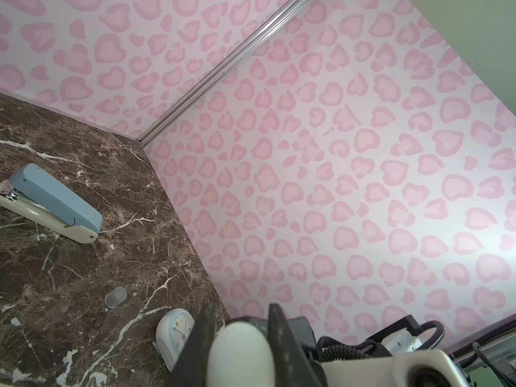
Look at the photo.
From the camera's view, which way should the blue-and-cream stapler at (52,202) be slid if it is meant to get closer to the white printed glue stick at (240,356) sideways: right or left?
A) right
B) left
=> A) right
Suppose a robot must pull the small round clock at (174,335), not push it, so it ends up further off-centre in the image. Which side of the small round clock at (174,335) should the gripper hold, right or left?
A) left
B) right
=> A) left
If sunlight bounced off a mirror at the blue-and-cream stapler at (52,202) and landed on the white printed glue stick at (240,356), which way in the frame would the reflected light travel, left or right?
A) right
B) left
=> A) right
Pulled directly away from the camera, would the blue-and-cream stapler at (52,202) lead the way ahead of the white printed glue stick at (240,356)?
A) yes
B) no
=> A) yes
